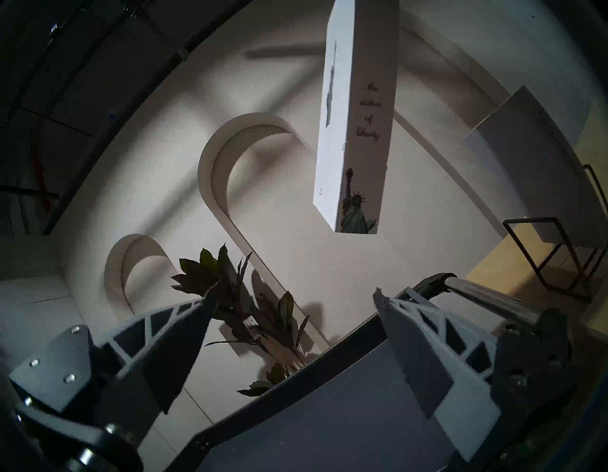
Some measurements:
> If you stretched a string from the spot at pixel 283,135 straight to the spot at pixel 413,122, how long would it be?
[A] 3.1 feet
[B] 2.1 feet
A
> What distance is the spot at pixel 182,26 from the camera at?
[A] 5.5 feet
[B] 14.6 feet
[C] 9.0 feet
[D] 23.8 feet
C
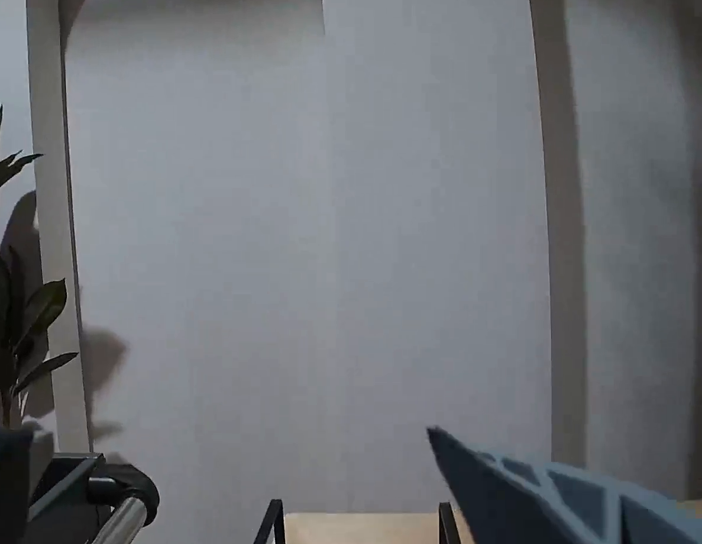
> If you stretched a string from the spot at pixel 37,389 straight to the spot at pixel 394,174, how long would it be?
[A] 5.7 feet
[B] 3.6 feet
B
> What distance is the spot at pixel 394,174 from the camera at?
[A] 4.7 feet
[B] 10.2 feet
A
